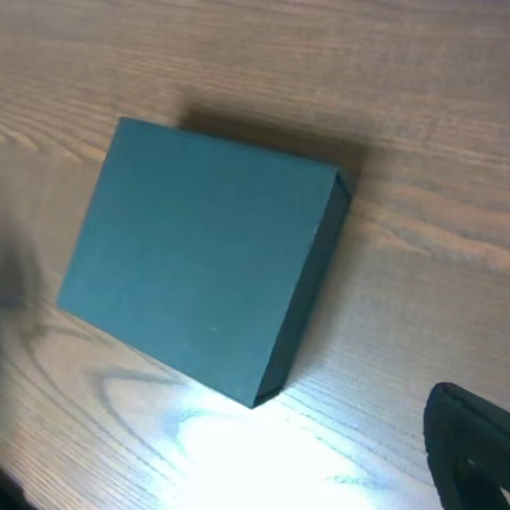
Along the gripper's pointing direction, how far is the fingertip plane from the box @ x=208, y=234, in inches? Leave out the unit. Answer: 10.2
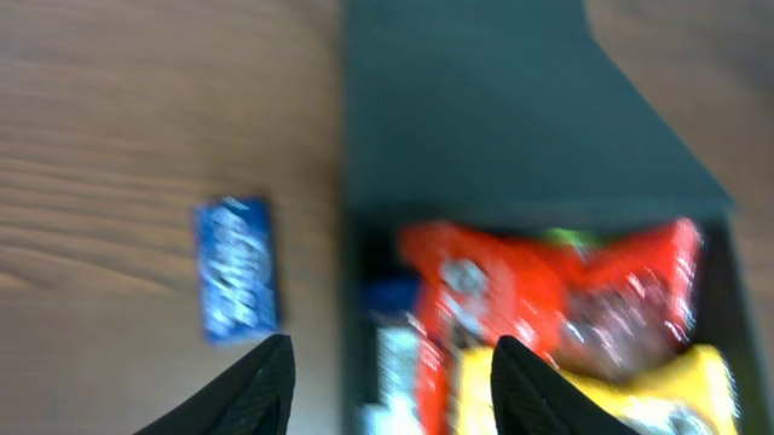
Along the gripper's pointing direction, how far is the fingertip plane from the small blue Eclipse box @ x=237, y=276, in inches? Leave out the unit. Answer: 4.1
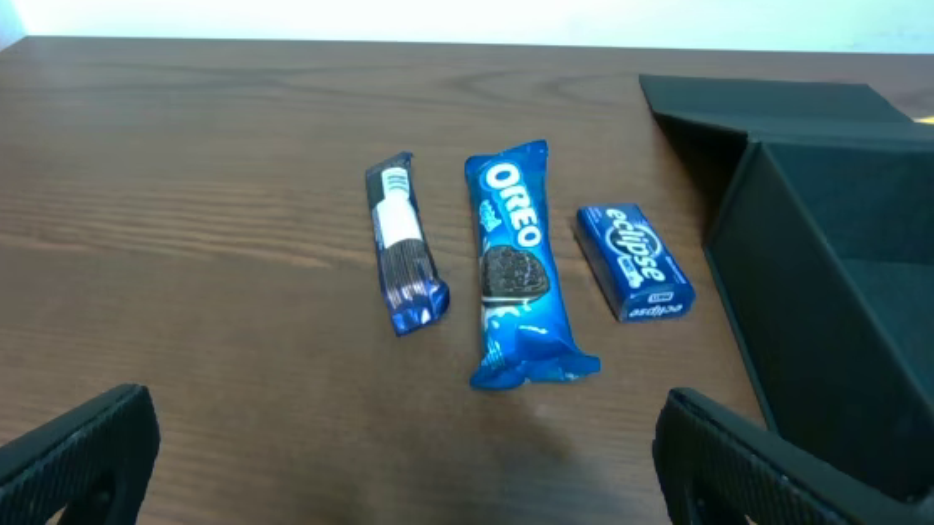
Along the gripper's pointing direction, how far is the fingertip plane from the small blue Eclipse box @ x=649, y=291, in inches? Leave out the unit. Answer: 6.7
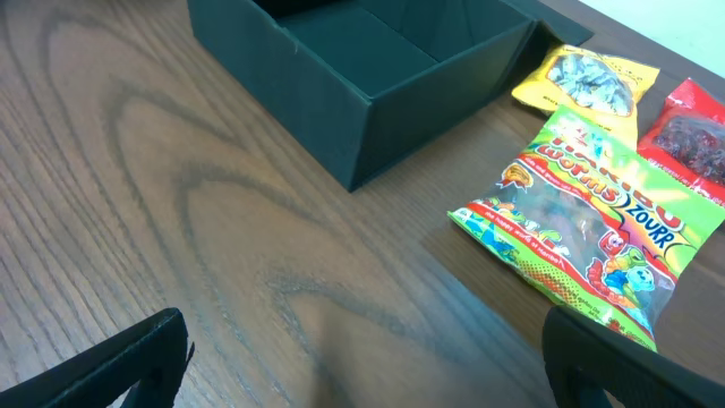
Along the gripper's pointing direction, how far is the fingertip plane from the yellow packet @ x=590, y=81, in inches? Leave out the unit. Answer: 11.0
